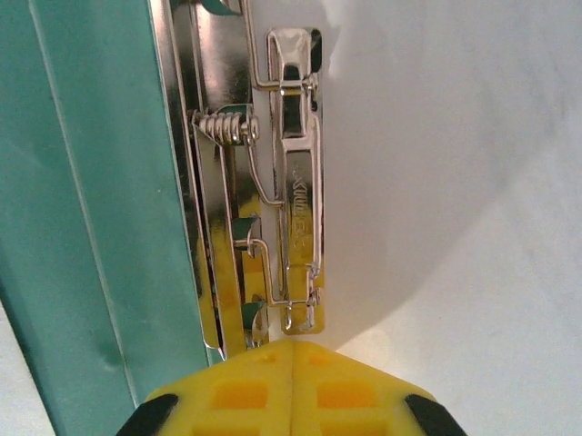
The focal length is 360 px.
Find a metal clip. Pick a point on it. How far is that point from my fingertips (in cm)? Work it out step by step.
Where the fingertips would meet: pixel (293, 359), depth: about 9.3 cm
Metal clip: pixel (225, 191), depth: about 7.4 cm
Forward = object depth - fingertip depth = 7.4 - 9.3 = -1.9 cm
Right of the fingertips: about -1.4 cm
Down from the fingertips: about -4.2 cm
Total distance = sqrt(forward^2 + right^2 + down^2) = sqrt((-1.9)^2 + (-1.4)^2 + (-4.2)^2) = 4.8 cm
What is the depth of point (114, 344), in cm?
8.5
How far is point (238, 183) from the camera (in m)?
0.075
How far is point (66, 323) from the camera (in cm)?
8.1
